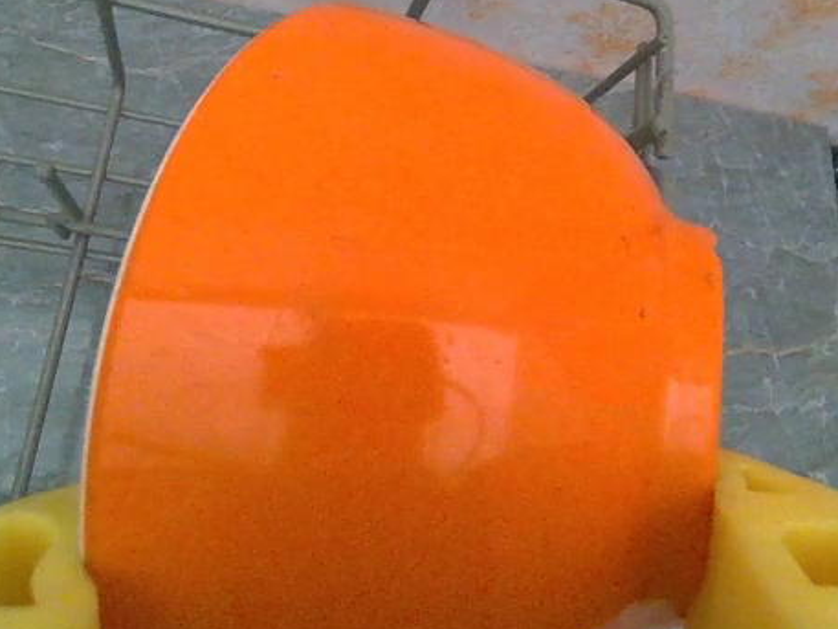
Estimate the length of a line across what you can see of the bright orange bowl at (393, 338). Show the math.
Physical span ≈ 6.6 cm
Edge pixels: (105, 337), (723, 337)
Apparent span = 723 − 105 = 618 px
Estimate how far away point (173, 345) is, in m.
0.065
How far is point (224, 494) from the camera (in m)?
0.066
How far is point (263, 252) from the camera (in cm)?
6.9
